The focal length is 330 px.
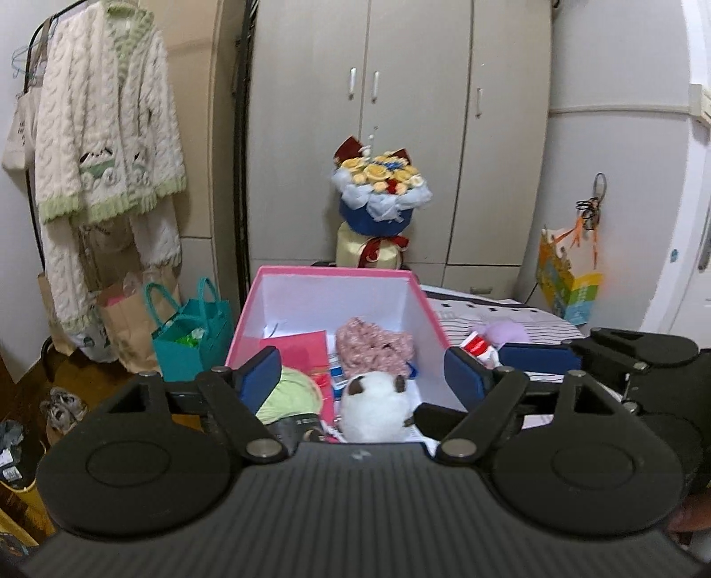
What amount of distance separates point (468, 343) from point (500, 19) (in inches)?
43.58

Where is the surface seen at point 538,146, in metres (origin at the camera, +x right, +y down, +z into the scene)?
(0.671, -0.476, 1.040)

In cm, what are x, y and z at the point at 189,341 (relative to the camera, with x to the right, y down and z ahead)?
(-55.0, 21.8, 96.3)

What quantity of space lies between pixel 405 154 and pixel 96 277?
1.35 m

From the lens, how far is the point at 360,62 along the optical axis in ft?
2.87

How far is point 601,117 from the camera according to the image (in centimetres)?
74.5

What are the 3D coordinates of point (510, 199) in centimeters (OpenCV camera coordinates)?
(56.4, -27.6, 112.0)

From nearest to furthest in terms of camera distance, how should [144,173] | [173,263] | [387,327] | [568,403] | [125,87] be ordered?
[568,403] → [387,327] → [125,87] → [144,173] → [173,263]

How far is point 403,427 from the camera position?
0.29m

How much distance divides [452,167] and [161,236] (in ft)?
3.48

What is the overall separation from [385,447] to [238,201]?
0.84 metres

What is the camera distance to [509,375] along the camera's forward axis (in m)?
0.10

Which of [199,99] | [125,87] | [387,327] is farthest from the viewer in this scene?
[199,99]

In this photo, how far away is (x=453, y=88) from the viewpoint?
935mm

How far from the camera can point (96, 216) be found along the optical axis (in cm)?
66.2

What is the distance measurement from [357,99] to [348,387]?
89.6 cm

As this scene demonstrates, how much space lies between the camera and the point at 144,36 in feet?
2.13

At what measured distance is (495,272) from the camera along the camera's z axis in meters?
1.24

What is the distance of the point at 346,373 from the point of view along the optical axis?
368 millimetres

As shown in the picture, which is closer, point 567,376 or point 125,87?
point 567,376

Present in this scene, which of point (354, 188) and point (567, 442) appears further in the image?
point (354, 188)

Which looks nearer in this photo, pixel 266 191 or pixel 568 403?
pixel 568 403

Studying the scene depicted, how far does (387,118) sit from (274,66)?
15.53 inches
